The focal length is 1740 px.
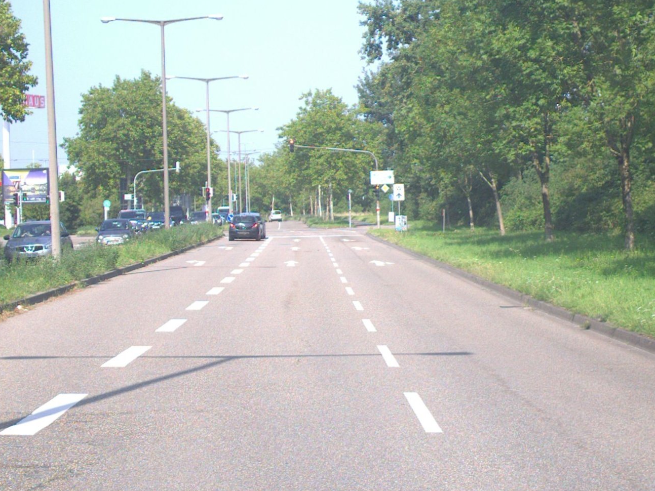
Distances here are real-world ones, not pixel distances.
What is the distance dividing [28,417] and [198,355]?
21.1 ft

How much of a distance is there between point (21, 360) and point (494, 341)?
628cm

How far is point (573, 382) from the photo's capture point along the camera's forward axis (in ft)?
54.6

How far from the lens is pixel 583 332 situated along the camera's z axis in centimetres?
2424

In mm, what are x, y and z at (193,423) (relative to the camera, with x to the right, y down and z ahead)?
(-1022, 1352, 13292)

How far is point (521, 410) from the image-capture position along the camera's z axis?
14159mm

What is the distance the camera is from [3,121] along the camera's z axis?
69.0 meters

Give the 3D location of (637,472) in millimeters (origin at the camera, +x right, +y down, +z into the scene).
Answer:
(1912, 1392, 10682)

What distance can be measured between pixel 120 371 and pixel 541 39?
90.2 ft

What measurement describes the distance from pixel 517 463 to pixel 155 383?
6045 millimetres

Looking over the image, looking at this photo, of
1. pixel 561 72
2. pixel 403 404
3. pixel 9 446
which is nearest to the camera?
pixel 9 446

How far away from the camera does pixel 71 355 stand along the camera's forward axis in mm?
20021

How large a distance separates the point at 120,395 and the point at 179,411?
1472 mm

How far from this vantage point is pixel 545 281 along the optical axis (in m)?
33.1

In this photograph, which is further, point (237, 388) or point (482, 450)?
point (237, 388)

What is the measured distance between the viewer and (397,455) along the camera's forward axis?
1128cm

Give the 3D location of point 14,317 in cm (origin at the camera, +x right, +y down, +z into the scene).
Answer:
(-482, 111, 2681)

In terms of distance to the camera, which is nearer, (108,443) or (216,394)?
(108,443)

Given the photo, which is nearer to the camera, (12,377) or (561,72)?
(12,377)

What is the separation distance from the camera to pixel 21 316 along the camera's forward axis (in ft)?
90.8

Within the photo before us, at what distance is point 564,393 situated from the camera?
51.2ft

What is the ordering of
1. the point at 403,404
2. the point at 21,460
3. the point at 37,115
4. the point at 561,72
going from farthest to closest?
1. the point at 37,115
2. the point at 561,72
3. the point at 403,404
4. the point at 21,460

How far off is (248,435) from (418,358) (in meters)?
7.30
